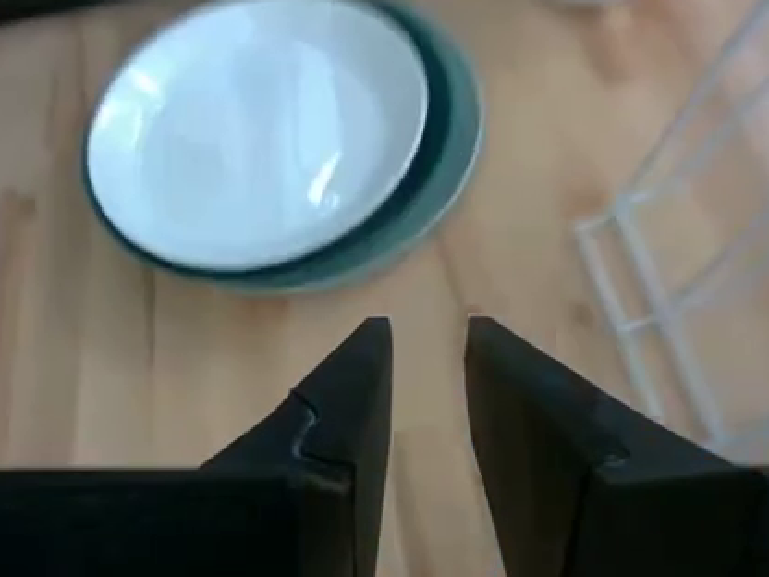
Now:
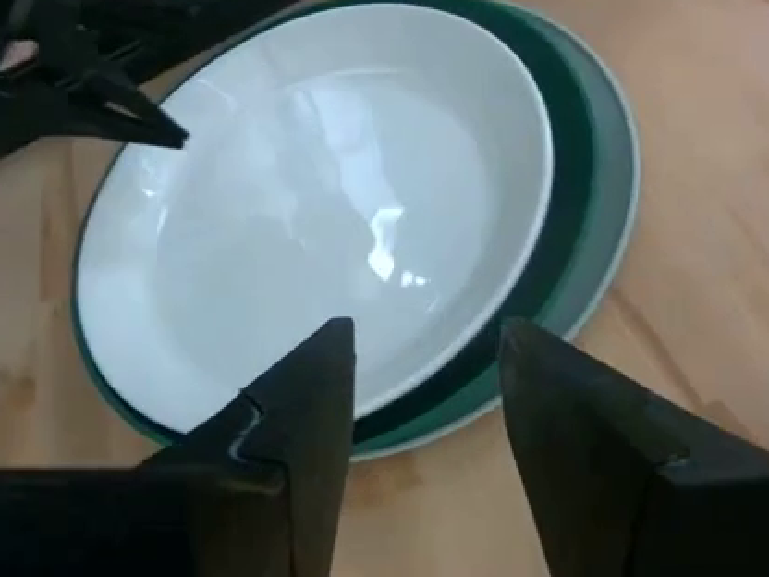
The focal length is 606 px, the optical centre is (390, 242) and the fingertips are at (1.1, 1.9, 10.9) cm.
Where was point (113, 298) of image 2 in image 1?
[116, 169]
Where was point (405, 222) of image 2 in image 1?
[334, 163]
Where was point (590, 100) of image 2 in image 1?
[456, 104]
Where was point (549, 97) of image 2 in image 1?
[434, 102]
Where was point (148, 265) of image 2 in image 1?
[142, 151]
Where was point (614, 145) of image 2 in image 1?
[464, 134]
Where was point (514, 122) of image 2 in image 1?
[409, 112]
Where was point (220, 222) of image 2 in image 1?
[199, 131]
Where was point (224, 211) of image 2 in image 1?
[203, 123]
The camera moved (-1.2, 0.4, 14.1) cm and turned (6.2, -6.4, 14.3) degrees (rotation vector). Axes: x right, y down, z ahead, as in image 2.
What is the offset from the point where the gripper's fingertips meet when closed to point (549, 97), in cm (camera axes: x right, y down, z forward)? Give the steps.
In image 1: (434, 102)
Lens distortion: small
Without the rotation = (434, 102) rotated by (-6.2, 6.4, -14.3) degrees = (473, 153)
Disparity in x = 473 - 549 = -76 px
Pixels from centre = 473 - 390 = 83 px
Depth = (focal length * move right - pixels from centre * move ahead) / disparity = (606 * (-1.2) - 83 * 14.1) / (-76) = (-727.2 - 1170.3) / (-76) = -1897.5 / (-76) = 25.0 cm
Right of the camera = (x - centre x) * depth / focal length = (549 - 390) * 25.0 / 606 = 6.6 cm
Down from the camera = (y - centre y) * depth / focal length = (97 - 242) * 25.0 / 606 = -6.0 cm
Offset = (right, down, depth) - fingertips = (6.6, -6.0, 25.0) - (1.1, 1.9, 10.9) = (5.5, -7.9, 14.1) cm
Would the fingertips close on that exact spot? no
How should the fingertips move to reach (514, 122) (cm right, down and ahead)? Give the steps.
In image 1: (409, 112)
Lens distortion: small
Without the rotation = (409, 112) rotated by (-6.2, 6.4, -14.3) degrees = (451, 169)
Disparity in x = 451 - 514 = -63 px
Pixels from centre = 451 - 390 = 61 px
Depth = (focal length * move right - pixels from centre * move ahead) / disparity = (606 * (-1.2) - 61 * 14.1) / (-63) = (-727.2 - 860.1) / (-63) = -1587.3 / (-63) = 25.2 cm
Right of the camera = (x - centre x) * depth / focal length = (514 - 390) * 25.2 / 606 = 5.2 cm
Down from the camera = (y - centre y) * depth / focal length = (122 - 242) * 25.2 / 606 = -5.0 cm
Offset = (right, down, depth) - fingertips = (5.2, -5.0, 25.2) - (1.1, 1.9, 10.9) = (4.1, -6.9, 14.3) cm
Would the fingertips close on that exact spot? no
